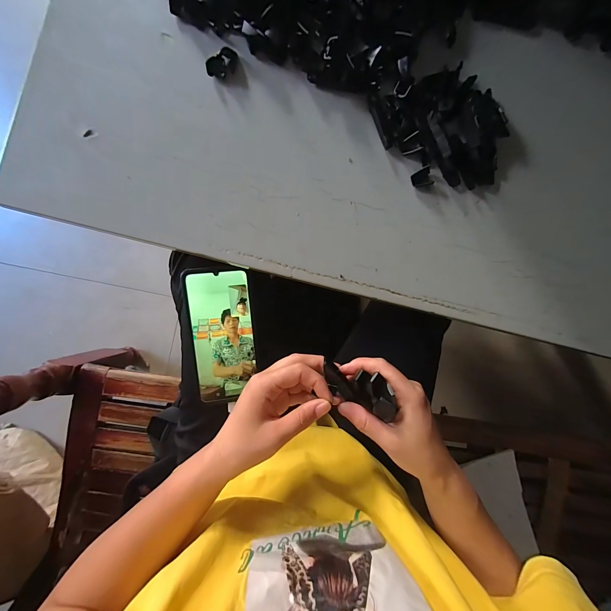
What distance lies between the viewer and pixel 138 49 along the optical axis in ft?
0.960

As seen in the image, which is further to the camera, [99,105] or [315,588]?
[99,105]

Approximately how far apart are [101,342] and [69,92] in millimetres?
757

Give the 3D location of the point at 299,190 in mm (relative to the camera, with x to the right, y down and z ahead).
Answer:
(-6, -125, 304)

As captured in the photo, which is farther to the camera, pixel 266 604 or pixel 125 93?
pixel 125 93

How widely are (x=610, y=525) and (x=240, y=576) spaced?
2.813 ft

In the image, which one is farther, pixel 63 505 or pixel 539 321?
pixel 63 505

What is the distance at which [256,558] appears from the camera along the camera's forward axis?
216mm

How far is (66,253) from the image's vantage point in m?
0.863

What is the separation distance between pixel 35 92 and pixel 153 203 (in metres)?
0.152

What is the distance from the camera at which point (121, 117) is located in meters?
0.291

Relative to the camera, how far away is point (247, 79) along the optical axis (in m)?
0.303

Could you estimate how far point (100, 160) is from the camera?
28.8 cm

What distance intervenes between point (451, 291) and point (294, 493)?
28.3 centimetres

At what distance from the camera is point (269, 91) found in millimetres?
306

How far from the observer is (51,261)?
861mm

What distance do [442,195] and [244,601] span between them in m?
0.398

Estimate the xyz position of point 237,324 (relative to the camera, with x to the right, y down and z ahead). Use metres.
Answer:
(-0.084, 0.024, 0.348)

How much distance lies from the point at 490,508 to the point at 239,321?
618mm

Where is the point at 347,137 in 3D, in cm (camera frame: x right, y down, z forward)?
(4.7, -18.4, 30.8)

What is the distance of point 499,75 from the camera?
0.321 m

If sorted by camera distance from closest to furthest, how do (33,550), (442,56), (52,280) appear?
1. (442,56)
2. (33,550)
3. (52,280)

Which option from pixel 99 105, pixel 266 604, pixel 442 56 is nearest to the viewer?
pixel 266 604
